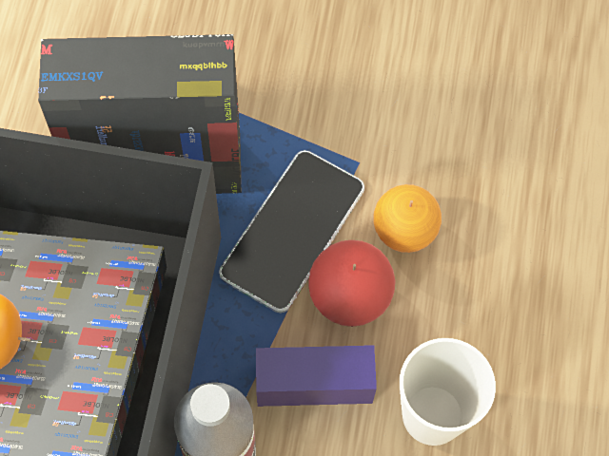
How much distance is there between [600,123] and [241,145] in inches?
14.47

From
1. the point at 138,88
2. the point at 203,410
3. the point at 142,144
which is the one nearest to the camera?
the point at 203,410

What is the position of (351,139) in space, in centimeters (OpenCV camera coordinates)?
(4.8, -9.0, 125.5)

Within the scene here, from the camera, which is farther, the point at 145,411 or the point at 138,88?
the point at 145,411

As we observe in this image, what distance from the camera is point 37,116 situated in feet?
4.129

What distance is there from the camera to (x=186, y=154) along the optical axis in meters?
1.143

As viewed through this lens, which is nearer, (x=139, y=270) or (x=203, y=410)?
(x=203, y=410)

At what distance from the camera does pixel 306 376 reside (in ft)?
3.626

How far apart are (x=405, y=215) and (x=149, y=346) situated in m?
0.269

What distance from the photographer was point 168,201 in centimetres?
113.0

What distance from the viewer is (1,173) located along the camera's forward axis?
3.725 feet

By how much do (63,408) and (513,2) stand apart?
0.650 meters

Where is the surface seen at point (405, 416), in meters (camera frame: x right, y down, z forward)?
(0.089, 0.165, 1.088)

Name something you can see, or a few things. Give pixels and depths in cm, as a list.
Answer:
- phone (291, 231): 120.6 cm
- block (315, 375): 110.6 cm

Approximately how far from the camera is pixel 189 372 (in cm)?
113.9

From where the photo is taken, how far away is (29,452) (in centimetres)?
98.3

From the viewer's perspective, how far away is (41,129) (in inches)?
49.32

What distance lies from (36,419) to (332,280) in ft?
0.952
